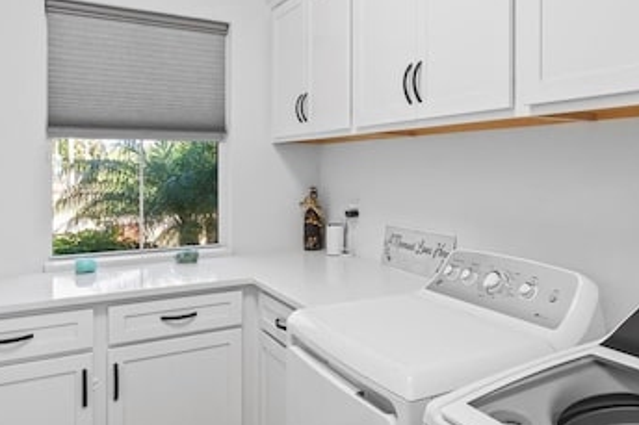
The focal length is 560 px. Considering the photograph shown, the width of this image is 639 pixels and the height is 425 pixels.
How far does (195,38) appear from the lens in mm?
2954

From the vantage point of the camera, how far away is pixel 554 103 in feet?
4.41

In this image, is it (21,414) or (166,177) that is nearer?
(21,414)

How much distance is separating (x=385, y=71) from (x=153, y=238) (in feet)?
5.34

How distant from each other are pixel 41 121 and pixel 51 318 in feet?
3.25

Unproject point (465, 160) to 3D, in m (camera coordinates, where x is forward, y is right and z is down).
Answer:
(2.13, 0.57, -0.20)

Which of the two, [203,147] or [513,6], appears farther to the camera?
[203,147]

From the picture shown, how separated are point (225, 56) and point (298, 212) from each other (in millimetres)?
950

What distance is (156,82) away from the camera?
9.47ft

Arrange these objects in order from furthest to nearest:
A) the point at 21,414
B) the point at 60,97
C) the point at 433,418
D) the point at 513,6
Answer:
the point at 60,97
the point at 21,414
the point at 513,6
the point at 433,418

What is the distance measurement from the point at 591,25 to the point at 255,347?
187cm

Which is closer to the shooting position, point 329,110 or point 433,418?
point 433,418

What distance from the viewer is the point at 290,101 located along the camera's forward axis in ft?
9.43

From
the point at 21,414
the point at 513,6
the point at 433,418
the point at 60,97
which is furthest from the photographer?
the point at 60,97

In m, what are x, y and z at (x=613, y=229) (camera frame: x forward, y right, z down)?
(1.54, 0.85, 0.05)

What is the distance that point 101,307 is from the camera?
227 cm

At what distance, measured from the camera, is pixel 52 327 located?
86.6 inches

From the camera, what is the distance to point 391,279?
2.33 m

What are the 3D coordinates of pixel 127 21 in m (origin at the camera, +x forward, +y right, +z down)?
(2.80, -0.93, -0.94)

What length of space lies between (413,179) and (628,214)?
1.06 metres

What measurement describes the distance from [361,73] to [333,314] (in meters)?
1.03

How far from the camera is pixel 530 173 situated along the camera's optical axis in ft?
6.02

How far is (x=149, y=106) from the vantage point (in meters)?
2.89
